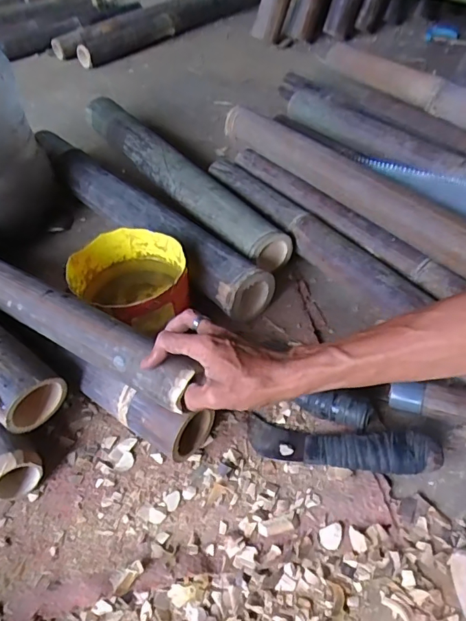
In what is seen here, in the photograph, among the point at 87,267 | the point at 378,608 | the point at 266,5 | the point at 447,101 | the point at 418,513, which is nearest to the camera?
the point at 378,608

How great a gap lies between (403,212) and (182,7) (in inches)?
48.93

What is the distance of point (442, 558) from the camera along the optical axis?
1.472 feet

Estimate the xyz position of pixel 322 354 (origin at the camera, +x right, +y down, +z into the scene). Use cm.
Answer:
(7.4, 3.6, 39.0)

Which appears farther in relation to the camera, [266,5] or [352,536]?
[266,5]

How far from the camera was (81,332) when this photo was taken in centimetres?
49.4

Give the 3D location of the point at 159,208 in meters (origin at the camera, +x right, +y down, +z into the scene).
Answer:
(-0.113, -0.156, 0.718)

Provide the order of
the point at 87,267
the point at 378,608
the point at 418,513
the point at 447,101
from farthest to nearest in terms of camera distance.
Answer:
the point at 447,101 → the point at 87,267 → the point at 418,513 → the point at 378,608

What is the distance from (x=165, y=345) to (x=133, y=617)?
0.256 m

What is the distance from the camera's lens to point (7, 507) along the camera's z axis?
49.7cm

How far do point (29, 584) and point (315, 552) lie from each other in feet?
0.911

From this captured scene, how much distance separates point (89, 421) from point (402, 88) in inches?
33.51

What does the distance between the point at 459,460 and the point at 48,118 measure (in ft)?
3.660

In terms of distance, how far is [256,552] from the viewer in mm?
457

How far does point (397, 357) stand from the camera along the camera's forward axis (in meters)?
0.365

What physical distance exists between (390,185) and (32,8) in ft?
4.521

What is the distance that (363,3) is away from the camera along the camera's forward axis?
49.99 inches

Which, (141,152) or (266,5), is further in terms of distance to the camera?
(266,5)

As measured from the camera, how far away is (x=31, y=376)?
47.9 centimetres

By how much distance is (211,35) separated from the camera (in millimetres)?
1392

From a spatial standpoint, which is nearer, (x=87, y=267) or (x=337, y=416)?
(x=337, y=416)

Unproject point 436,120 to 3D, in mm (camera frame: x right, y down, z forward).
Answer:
(371, -347, 858)

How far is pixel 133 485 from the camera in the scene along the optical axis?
1.668 feet
